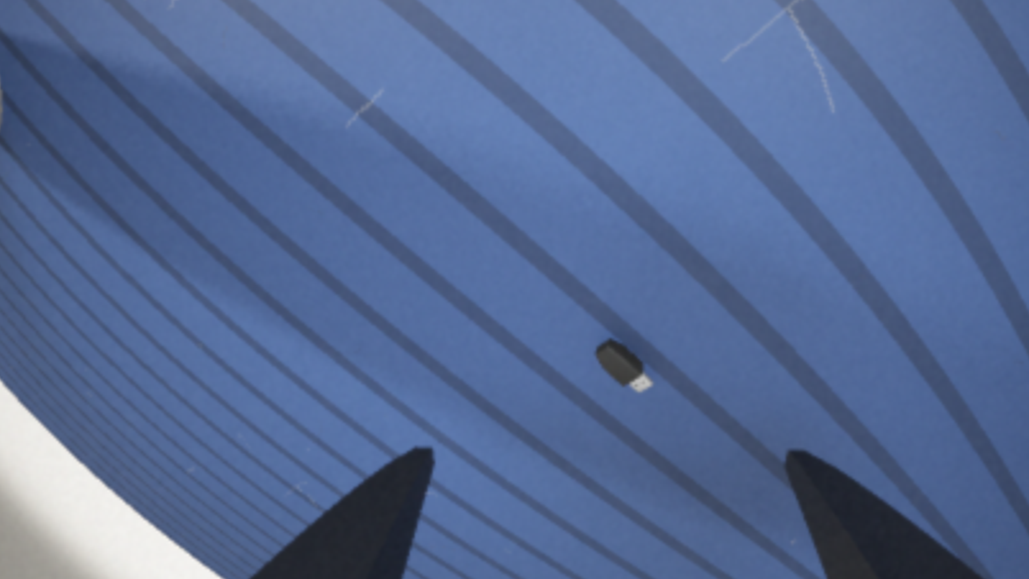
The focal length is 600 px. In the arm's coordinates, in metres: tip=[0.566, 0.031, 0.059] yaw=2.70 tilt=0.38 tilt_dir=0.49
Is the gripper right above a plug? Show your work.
Plug: at (623, 365)
Where the gripper would land: (654, 292)
Offset right in the image ≈ -0.008 m
Offset up in the image ≈ -0.028 m
Image right, in the arm's axes = (cos(yaw), sin(yaw)) = (cos(2.70), sin(2.70)) = (-0.904, 0.427)
Image up, in the arm's axes = (-sin(yaw), cos(yaw)) = (-0.427, -0.904)
Move = offset right × image right + offset up × image up = -0.008 × (-0.904, 0.427) + (-0.028) × (-0.427, -0.904) = (0.019, 0.022) m
Goal = tip + move = (0.566, 0.031) + (0.019, 0.022) = (0.585, 0.053) m
Length of the move = √(0.019² + 0.022²) = 0.029 m
Lined up (within 0.02 m)? 0.029 ≥ 0.02, so no
